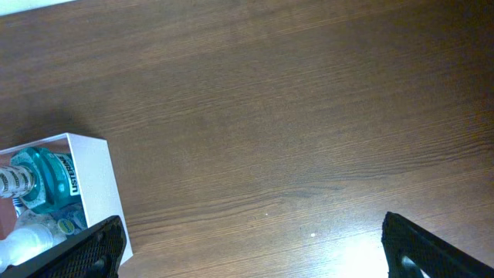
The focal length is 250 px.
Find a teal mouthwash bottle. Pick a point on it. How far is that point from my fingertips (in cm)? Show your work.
Where the fingertips would meet: at (244, 230), depth ≈ 9.5 cm
Teal mouthwash bottle: at (38, 180), depth ≈ 27.7 cm
Ahead = object depth - fingertip depth = 27.7 - 9.5 = 18.2 cm
Right of the fingertips ≈ -23.0 cm
Down from the fingertips ≈ 1.2 cm
Total distance = √(ahead² + right² + down²) = √(18.2² + (-23.0)² + 1.2²) = 29.4 cm
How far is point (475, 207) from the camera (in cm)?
39.9
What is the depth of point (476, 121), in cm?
41.6
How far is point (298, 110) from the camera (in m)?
0.42
